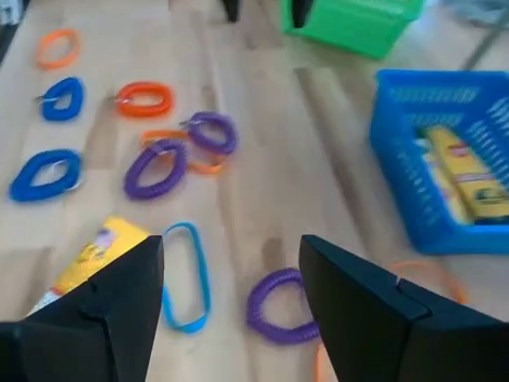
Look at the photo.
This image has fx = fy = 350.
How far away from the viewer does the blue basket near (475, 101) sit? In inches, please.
12 in.

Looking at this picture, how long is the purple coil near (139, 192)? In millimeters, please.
60 mm.

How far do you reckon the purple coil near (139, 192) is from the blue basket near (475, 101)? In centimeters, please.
30 cm.

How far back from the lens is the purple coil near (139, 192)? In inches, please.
11 in.

